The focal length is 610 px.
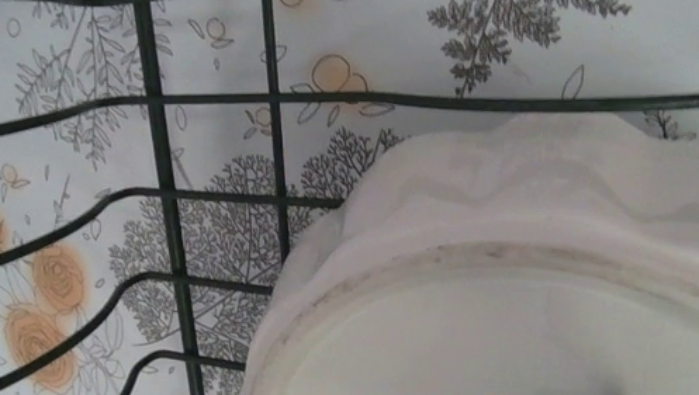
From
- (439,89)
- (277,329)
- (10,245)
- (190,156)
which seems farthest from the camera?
(10,245)

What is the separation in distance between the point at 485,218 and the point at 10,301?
22.3 cm

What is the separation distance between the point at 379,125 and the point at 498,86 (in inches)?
1.26

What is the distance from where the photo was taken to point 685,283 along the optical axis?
0.086 metres

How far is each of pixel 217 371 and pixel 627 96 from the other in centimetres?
15.4

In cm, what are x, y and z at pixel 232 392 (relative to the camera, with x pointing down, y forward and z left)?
(7.0, 21.1, 4.2)

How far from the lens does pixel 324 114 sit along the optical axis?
0.170m

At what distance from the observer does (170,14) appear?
17.8 cm

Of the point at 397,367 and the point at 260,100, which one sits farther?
the point at 260,100

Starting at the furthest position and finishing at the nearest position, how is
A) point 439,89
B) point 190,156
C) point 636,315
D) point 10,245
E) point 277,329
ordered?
point 10,245
point 190,156
point 439,89
point 277,329
point 636,315

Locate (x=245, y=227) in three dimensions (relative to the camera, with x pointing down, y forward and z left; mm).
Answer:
(9, 189, 33)

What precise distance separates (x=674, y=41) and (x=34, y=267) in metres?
0.225

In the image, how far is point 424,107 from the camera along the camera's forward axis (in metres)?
0.160

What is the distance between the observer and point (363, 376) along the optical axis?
0.107 m

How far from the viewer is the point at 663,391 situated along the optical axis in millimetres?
90

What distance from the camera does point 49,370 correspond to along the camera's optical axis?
0.246 meters

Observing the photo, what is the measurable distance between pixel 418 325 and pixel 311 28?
94 millimetres

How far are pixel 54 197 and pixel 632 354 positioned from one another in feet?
0.646

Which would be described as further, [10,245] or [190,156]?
[10,245]

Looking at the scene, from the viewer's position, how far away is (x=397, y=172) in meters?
0.129

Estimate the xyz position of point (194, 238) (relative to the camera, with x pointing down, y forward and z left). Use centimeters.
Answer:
(1.4, 19.8, 5.2)

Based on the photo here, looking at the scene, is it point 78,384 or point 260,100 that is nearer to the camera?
point 260,100

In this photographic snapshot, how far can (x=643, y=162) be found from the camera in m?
0.110
